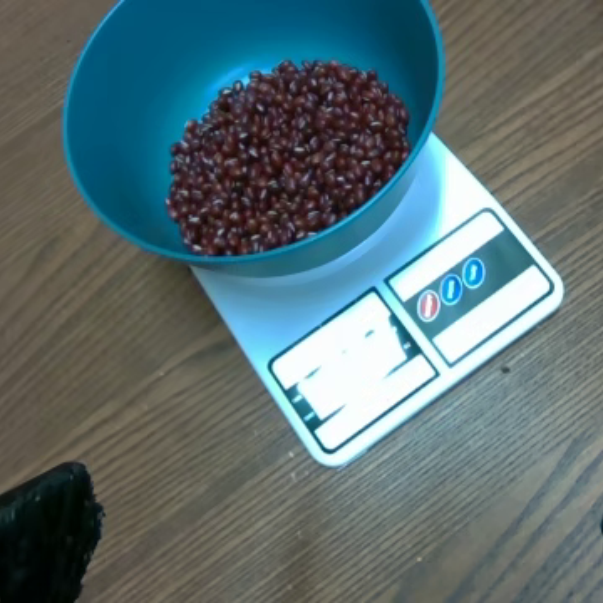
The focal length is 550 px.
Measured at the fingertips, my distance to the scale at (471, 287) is 19.3 centimetres.
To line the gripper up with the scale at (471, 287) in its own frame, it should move 5.5 centimetres right and 4.1 centimetres down.
